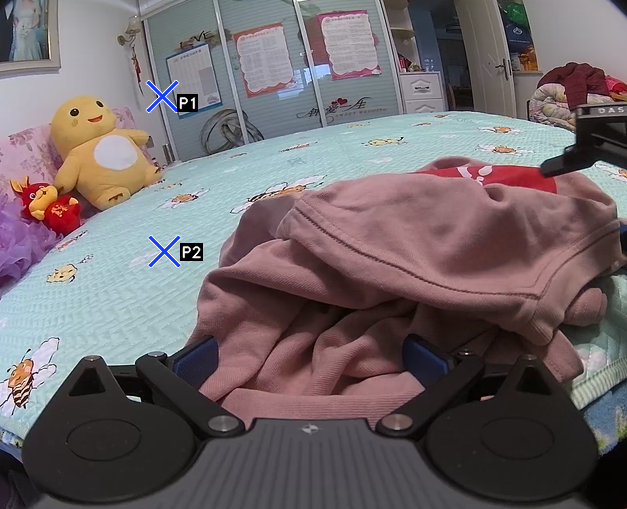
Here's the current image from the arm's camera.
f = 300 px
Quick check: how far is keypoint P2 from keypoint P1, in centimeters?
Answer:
About 247.3 cm
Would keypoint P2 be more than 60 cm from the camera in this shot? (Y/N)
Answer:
N
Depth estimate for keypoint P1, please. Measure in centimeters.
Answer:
About 209.2 cm
